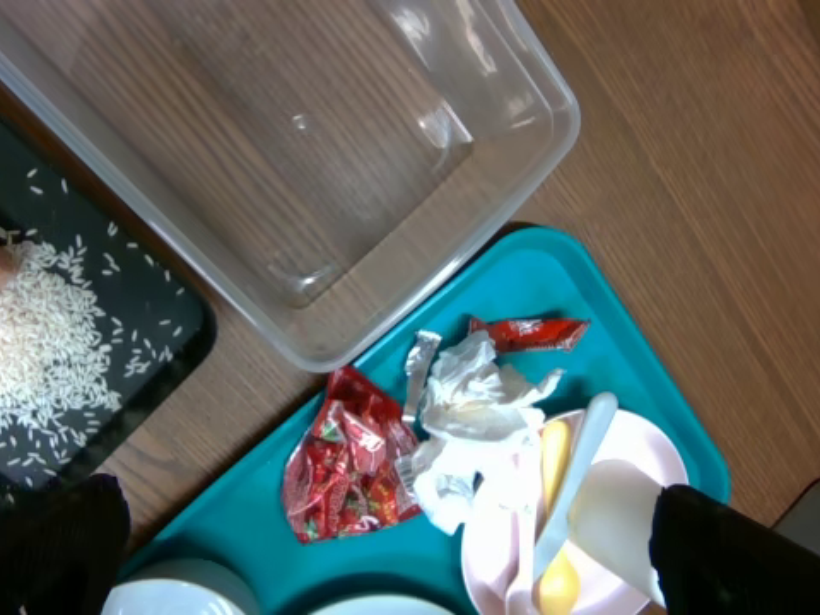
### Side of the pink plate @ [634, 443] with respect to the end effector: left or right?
To line up with the pink plate, the gripper must shift right.

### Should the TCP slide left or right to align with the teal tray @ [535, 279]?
With the gripper as reference, the teal tray sits to the right.

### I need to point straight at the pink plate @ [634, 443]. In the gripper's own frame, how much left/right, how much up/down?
The alignment correction needed for the pink plate @ [634, 443] in the gripper's frame is 17.9 cm right and 19.4 cm down.

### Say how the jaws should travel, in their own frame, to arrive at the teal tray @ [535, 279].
In the end effector's own frame, reaching the teal tray @ [535, 279] takes a move of 9.9 cm right, 7.6 cm down and 28.0 cm forward.

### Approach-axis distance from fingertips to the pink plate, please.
The remaining forward travel before the fingers are even with the pink plate is 25.1 cm.

